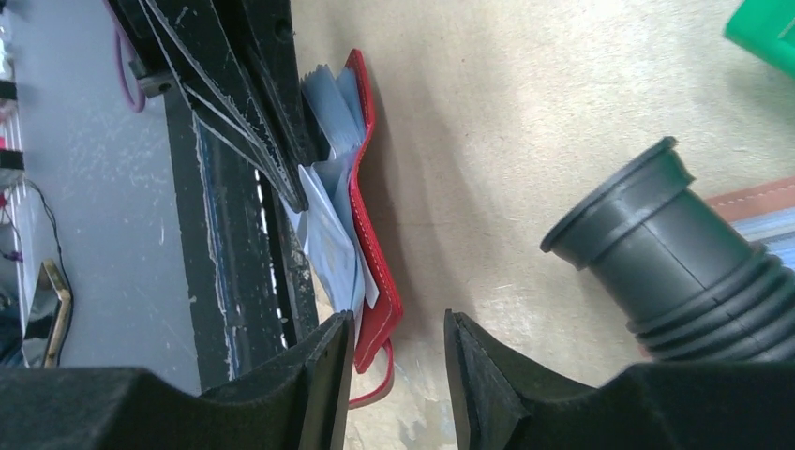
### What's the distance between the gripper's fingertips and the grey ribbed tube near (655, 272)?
8.4cm

